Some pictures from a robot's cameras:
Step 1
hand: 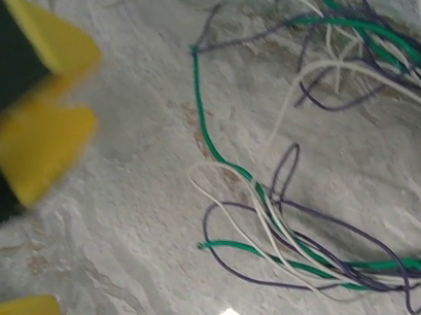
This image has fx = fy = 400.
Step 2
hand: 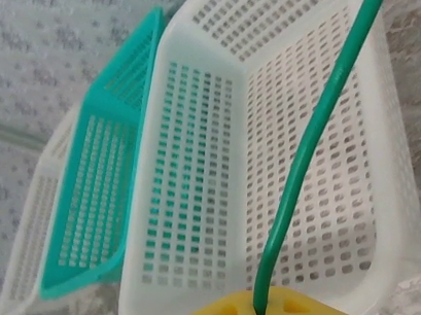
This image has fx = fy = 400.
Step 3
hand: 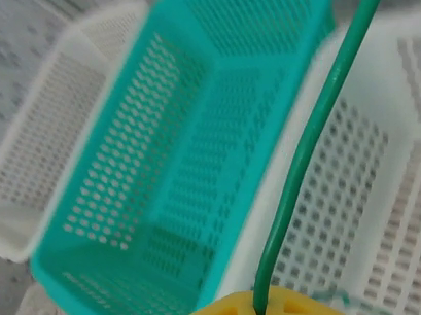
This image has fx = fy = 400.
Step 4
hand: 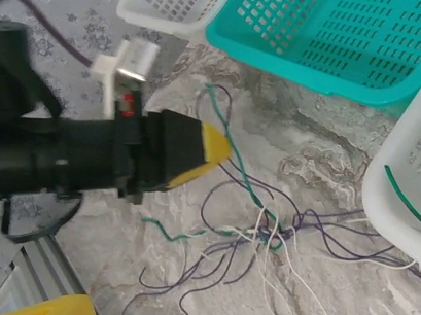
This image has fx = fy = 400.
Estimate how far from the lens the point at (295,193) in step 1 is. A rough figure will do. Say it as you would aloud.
twenty-four centimetres
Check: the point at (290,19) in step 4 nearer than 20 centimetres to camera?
no
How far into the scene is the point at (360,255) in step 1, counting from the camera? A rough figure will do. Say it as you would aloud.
twenty-one centimetres
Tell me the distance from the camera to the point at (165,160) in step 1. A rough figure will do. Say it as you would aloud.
twenty-nine centimetres
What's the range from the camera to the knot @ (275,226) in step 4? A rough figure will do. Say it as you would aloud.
forty centimetres
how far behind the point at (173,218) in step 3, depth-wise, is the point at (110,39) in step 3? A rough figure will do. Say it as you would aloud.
eighteen centimetres
